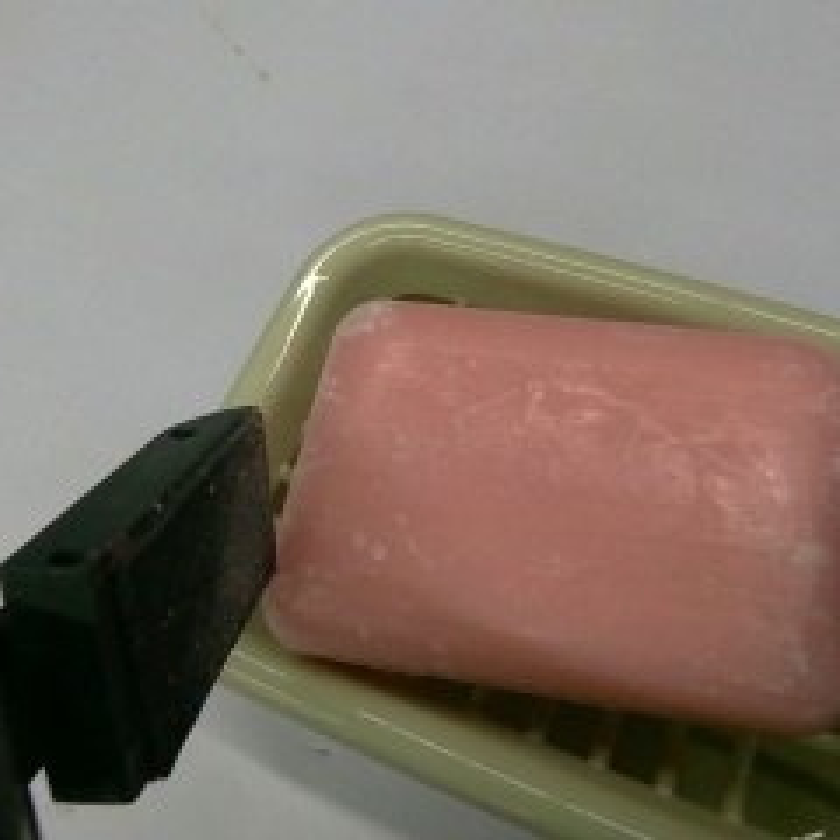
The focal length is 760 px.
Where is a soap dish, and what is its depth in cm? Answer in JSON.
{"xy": [586, 771], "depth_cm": 10.1}
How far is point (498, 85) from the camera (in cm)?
19.1
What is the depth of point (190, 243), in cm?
18.3
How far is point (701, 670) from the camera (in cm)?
9.2
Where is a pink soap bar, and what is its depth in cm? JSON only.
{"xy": [565, 526], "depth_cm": 9.8}
